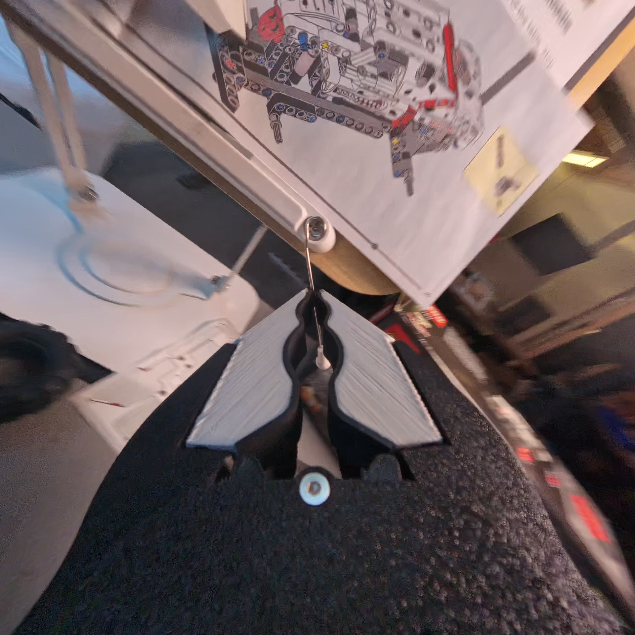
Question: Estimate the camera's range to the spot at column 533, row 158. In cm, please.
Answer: Approximately 13.9 cm.

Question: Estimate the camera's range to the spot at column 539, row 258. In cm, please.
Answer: Approximately 134.3 cm.

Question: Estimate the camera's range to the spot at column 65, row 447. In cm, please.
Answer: Approximately 15.1 cm.

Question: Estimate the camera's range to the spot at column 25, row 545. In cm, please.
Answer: Approximately 12.4 cm.

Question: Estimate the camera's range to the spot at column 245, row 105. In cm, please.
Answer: Approximately 11.9 cm.

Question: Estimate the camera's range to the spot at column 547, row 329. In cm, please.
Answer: Approximately 390.1 cm.

